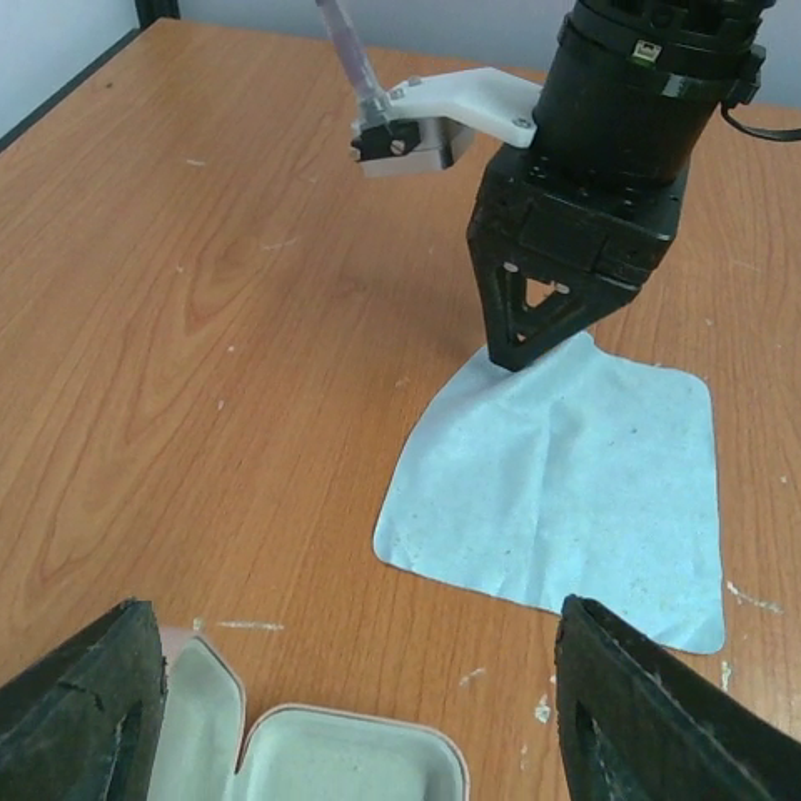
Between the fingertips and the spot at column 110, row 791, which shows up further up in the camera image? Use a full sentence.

In the camera image, the fingertips appear further up.

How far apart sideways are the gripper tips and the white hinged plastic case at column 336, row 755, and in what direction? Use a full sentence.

The side-to-side move that centers the gripper on the white hinged plastic case at column 336, row 755 is 0.6 centimetres to the left.

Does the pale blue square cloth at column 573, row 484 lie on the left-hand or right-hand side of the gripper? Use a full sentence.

Horizontally, the pale blue square cloth at column 573, row 484 is offset from the gripper to the right.

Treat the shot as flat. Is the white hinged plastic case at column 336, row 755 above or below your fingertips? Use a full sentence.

In the shot, the white hinged plastic case at column 336, row 755 is below the fingertips.

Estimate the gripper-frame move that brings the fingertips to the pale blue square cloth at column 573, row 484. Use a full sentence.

The TCP reaches the pale blue square cloth at column 573, row 484 after a tool-frame translation of 9.2 centimetres to the right, 7.6 centimetres down and 16.7 centimetres forward.

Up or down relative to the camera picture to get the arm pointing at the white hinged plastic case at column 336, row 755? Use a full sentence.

In the wrist camera image, pointing straight at the white hinged plastic case at column 336, row 755 requires the gripper to move down.

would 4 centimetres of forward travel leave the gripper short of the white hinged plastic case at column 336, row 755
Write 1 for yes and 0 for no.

1

